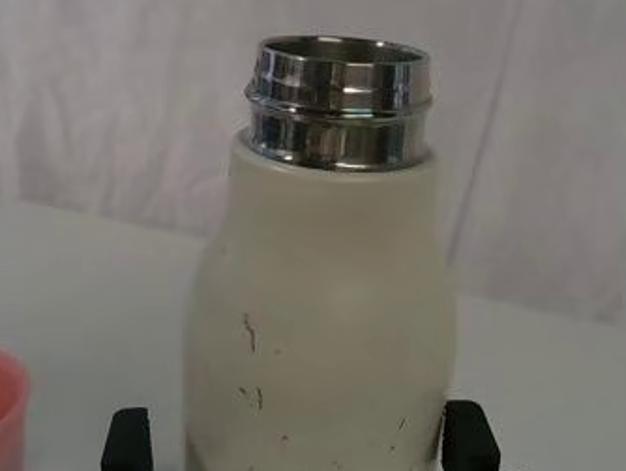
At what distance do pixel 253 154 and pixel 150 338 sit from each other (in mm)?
335

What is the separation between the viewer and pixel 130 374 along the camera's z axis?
0.430m

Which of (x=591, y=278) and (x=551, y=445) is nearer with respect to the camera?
(x=551, y=445)

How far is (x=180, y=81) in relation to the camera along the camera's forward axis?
639mm

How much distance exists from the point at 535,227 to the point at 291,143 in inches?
18.21

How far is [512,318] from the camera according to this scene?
527 millimetres

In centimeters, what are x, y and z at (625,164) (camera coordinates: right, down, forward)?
(22.6, -5.2, 54.7)

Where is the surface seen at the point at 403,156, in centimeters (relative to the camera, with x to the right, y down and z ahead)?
(1.9, -1.7, 15.8)

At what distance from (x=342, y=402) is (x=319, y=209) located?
1.60 inches

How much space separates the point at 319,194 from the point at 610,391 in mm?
362

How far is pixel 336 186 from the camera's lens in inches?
5.84

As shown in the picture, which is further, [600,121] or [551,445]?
[600,121]

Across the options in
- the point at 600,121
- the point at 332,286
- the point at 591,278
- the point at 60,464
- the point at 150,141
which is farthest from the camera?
the point at 150,141

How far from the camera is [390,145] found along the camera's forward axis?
5.97 inches

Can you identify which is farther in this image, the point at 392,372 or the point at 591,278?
the point at 591,278

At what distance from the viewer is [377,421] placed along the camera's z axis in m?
0.160

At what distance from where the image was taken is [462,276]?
0.609m

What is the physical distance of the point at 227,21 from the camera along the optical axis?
605mm

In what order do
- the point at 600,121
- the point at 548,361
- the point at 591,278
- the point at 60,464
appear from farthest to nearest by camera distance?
the point at 591,278 > the point at 600,121 > the point at 548,361 > the point at 60,464

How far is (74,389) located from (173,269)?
0.528 ft

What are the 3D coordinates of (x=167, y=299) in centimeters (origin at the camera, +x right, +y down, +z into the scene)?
(-10.2, 4.4, 51.7)

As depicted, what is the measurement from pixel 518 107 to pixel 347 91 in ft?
1.435

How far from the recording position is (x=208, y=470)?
0.175 meters
